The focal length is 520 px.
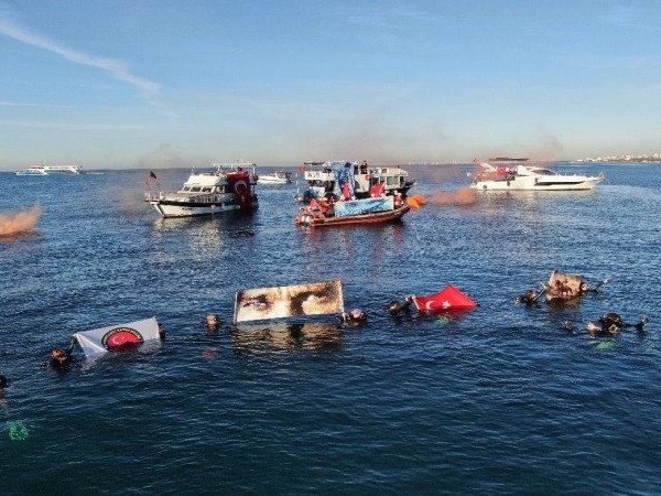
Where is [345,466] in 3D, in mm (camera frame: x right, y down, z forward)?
(644, 9657, 23128)

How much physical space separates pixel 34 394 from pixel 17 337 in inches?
455

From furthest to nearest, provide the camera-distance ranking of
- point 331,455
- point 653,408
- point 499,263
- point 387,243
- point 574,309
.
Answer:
point 387,243 → point 499,263 → point 574,309 → point 653,408 → point 331,455

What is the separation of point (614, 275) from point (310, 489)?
4879 centimetres

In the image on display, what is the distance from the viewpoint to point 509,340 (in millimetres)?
38554

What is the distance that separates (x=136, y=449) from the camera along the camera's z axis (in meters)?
24.6

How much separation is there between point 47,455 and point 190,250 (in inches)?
2059

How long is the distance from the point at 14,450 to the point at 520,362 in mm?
29329

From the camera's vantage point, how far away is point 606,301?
48218mm

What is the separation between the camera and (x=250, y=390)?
100ft

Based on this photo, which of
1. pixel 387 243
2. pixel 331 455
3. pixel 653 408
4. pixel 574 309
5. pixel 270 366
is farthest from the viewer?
pixel 387 243

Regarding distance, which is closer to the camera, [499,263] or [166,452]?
[166,452]

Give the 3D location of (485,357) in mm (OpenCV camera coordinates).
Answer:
(10296, 7319, 35369)

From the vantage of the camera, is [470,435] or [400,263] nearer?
[470,435]

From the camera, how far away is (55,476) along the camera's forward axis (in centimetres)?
2248

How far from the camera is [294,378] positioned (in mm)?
32150

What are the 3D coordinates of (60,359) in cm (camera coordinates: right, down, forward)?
(-1786, 739, 3376)

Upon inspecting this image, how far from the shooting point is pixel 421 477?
22.5m

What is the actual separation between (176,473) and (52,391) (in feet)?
41.5

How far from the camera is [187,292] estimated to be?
5256 centimetres

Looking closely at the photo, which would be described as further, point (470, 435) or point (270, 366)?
point (270, 366)

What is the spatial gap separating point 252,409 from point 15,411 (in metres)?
13.1

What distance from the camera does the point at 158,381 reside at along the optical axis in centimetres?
3190
